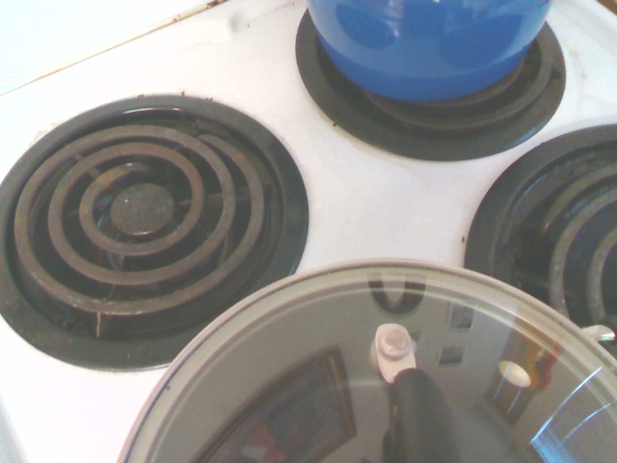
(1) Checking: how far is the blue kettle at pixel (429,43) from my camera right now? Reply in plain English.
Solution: 33.1cm, roughly.
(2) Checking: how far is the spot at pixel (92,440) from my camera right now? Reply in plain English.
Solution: 27.9cm, roughly.
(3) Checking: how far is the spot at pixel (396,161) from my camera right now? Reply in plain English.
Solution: 36.4cm, roughly.
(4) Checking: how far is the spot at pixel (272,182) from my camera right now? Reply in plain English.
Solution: 35.3cm, roughly.
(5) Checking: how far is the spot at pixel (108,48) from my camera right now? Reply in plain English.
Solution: 40.6cm, roughly.
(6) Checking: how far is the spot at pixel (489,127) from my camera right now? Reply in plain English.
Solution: 36.3cm, roughly.
